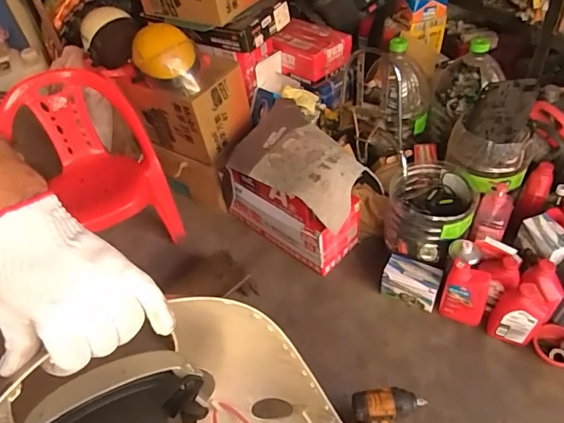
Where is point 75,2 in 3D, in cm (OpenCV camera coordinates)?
(-86.7, -87.9, 189.1)

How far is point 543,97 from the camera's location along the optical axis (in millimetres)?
1664

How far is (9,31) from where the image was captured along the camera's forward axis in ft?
6.48

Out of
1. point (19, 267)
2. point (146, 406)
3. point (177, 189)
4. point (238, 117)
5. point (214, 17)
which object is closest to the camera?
point (19, 267)

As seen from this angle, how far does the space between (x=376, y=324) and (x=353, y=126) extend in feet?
2.50

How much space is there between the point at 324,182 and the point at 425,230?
0.33m

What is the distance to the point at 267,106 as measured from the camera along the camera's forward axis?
1.67 meters

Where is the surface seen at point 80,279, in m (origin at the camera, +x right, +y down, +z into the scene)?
(-0.146, 0.049, 0.327)

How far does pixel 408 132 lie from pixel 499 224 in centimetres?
51.3

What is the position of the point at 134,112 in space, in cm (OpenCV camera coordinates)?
(-50.8, -34.1, 155.0)

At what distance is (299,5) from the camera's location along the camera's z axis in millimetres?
1815

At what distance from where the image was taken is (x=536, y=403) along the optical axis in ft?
3.84

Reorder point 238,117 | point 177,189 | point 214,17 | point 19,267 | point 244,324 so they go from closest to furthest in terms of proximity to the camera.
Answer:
point 19,267 < point 244,324 < point 214,17 < point 238,117 < point 177,189

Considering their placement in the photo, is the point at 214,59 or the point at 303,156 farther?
the point at 214,59

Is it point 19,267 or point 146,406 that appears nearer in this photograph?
point 19,267

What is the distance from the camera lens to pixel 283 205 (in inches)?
56.24

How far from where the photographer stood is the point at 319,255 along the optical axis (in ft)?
4.75

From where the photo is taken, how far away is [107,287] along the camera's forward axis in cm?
34.2

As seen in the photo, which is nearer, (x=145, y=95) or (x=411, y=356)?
(x=411, y=356)

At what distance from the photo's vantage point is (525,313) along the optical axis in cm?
117.7

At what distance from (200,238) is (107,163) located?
0.44 m

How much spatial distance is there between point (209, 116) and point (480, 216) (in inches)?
36.78

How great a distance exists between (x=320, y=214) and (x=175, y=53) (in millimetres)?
673
